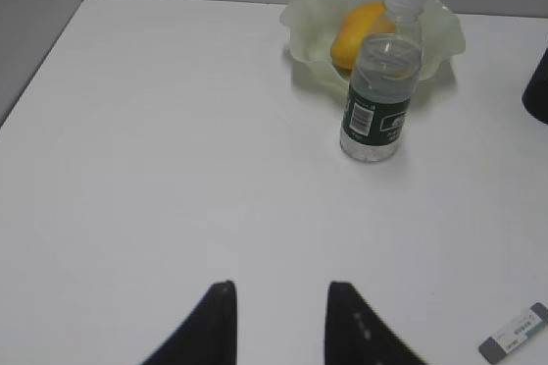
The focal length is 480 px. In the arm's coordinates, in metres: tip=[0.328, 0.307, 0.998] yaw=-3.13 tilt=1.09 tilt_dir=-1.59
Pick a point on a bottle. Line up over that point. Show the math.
Bottle: pixel (385, 72)
Where the gripper would land: below the image
Offset right in the image ≈ 0.101 m
Offset up in the image ≈ 0.293 m
Image right, in the arm's axes = (cos(yaw), sin(yaw)) = (cos(-3.13), sin(-3.13)) = (-1.000, -0.012)
Image up, in the arm's axes = (-sin(yaw), cos(yaw)) = (0.012, -1.000)
Move = offset right · image right + offset up · image up = 0.101 · (-1.000, -0.012) + 0.293 · (0.012, -1.000) = (-0.097, -0.294) m
Goal = tip + move = (0.328, 0.307) + (-0.097, -0.294) = (0.231, 0.013) m
Length of the move = √((-0.097)² + (-0.294)²) = 0.310 m
Lined up to begin with (within 0.02 m)? 0.310 ≥ 0.02, so no
